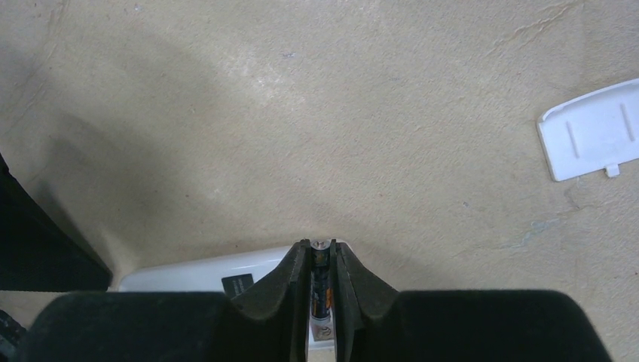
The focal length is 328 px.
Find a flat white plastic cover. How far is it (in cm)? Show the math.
Pixel: (591, 139)
Opposite edges: (585, 94), (610, 178)
Apparent size = sqrt((610 - 585)**2 + (178 - 94)**2) = 88 px
Actual size ~ 4.0 cm
Distance from the camera = focal length * actual size / apparent size = 328 * 4.0 / 88 = 14.9 cm
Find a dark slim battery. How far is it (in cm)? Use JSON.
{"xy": [321, 291], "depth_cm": 13.5}
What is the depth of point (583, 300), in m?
0.16
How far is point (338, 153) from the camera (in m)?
0.17
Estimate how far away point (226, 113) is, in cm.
17.7
